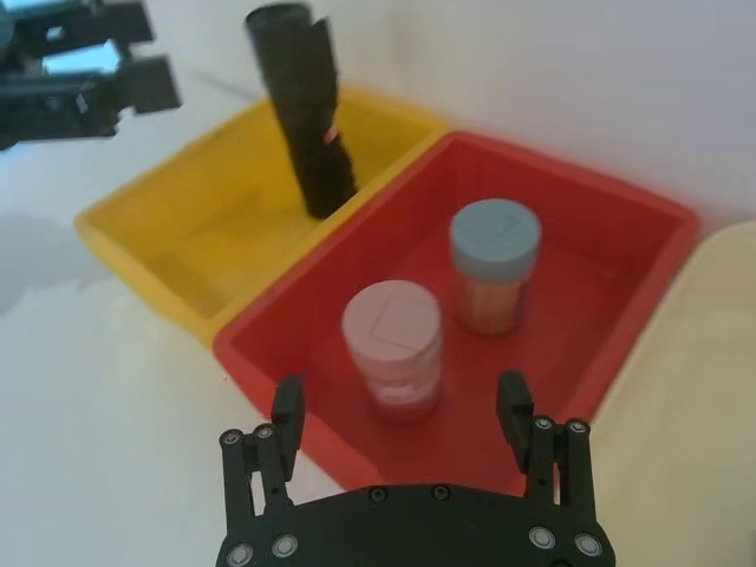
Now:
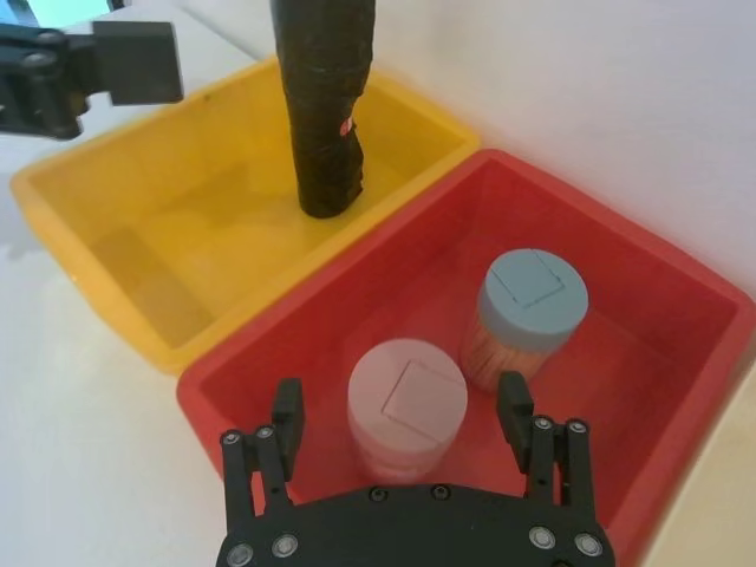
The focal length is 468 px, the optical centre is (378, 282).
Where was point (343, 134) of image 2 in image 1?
[327, 142]
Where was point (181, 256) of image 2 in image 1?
[212, 267]
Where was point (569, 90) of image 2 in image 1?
[508, 69]
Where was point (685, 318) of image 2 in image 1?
[644, 241]
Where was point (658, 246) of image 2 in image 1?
[606, 183]
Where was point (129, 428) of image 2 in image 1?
[184, 403]
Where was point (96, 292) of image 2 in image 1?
[145, 288]
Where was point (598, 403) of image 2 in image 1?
[581, 330]
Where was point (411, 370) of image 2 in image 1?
[393, 301]
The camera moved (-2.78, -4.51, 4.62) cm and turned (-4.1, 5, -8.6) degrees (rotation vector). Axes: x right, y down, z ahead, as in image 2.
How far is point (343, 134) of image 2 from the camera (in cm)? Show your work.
In image 1: (327, 142)
Lens distortion: small
With the camera's turn undone = (327, 142) rotated by (4.1, -5, 8.6) degrees = (309, 93)
Disparity in y = 93 − 134 = -41 px
Pixels from centre = 93 − 282 = -189 px
Depth = (focal length × move down − pixels from centre × move ahead) / disparity = (468 × (-4.51) − (-189) × 4.62) / (-41) = (-2110.68 − (-873.18)) / (-41) = -1237.5 / (-41) = 30.2 cm
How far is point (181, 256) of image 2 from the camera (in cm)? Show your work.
In image 1: (212, 267)
Lens distortion: small
With the camera's turn undone = (212, 267) rotated by (4.1, -5, 8.6) degrees = (170, 203)
Disparity in y = 203 − 256 = -53 px
Pixels from centre = 203 − 282 = -79 px
Depth = (focal length × move down − pixels from centre × move ahead) / disparity = (468 × (-4.51) − (-79) × 4.62) / (-53) = (-2110.68 − (-364.98)) / (-53) = -1745.7 / (-53) = 32.9 cm
